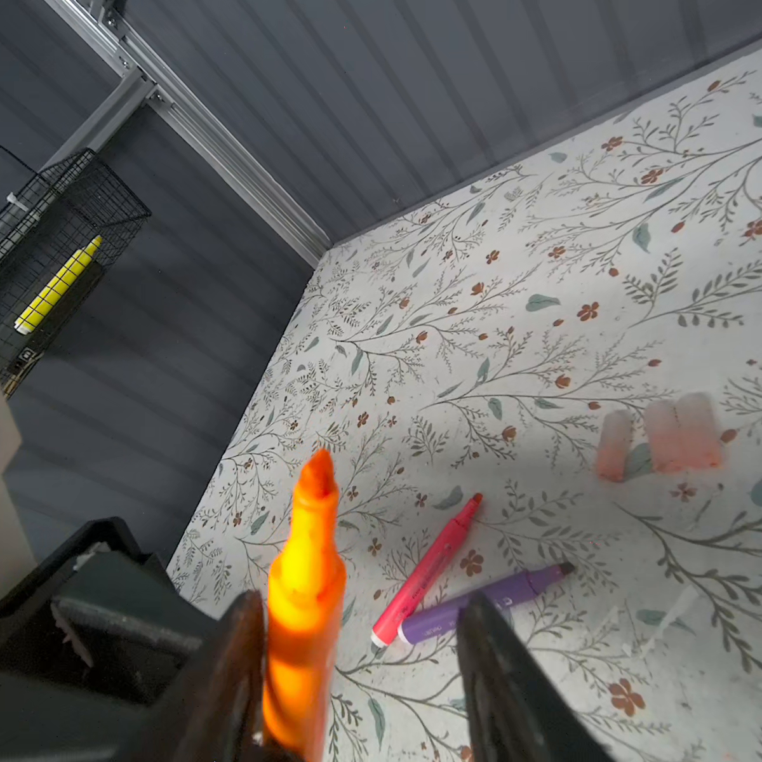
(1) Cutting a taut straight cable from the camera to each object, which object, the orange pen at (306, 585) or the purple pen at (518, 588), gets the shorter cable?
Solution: the orange pen
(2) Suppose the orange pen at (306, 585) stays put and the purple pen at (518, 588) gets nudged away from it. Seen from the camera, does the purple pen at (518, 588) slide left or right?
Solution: right
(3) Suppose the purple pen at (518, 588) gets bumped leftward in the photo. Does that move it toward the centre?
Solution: yes
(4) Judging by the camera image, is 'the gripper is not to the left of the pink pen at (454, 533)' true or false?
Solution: false
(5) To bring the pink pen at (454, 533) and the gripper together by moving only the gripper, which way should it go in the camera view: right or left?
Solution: right
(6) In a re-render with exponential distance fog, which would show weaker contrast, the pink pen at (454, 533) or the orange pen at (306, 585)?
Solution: the pink pen
